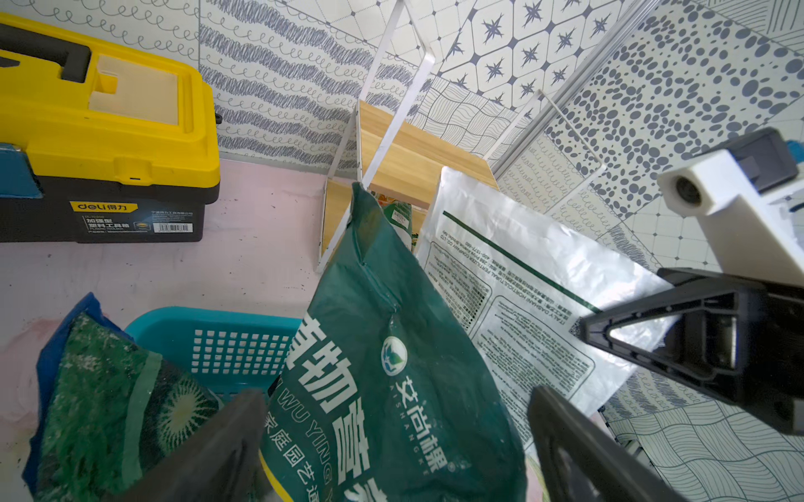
In this image, how far are the gripper's fingertips from the tall dark green plastic bag @ (382,330)? In cm, please. Leave out the unit. 6.3
Is the yellow-and-black plastic toolbox @ (108,143) positioned less than 20 cm from the arm's fingertips? Yes or no? No.
How big is the sideways gap from the hand to the basket @ (165,324), and which way? In cm, please. Leave out the unit. Use signs: + is right. -21.9
Along the approach direction, how far is the basket @ (165,324) past the fingertips? In cm, please. Leave out the unit. 14.4
